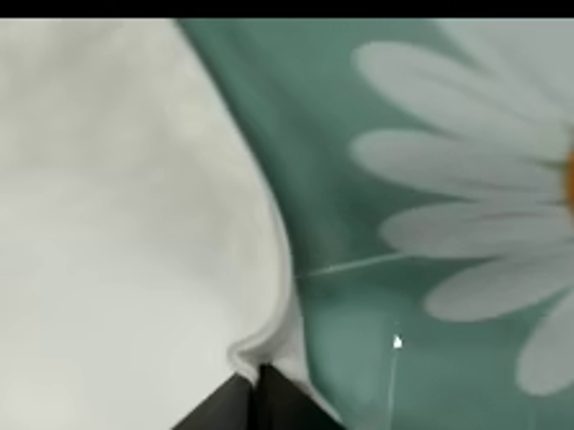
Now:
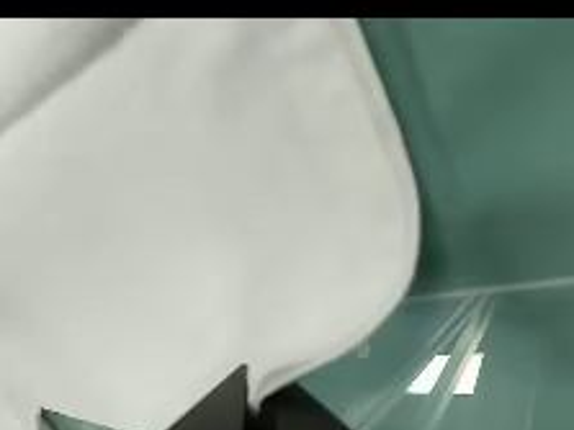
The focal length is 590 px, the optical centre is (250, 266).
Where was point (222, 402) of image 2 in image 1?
on the gripper
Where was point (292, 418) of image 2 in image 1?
on the gripper
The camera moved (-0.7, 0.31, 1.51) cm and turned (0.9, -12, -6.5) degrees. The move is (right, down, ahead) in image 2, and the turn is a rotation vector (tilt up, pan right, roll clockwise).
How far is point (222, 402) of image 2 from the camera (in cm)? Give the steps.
Same point in image 1: it moves with the camera, so can't triangulate
Depth by eye ≈ 15.8 cm
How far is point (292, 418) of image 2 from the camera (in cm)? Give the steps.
Same point in image 1: it moves with the camera, so can't triangulate
Depth by eye ≈ 14.9 cm
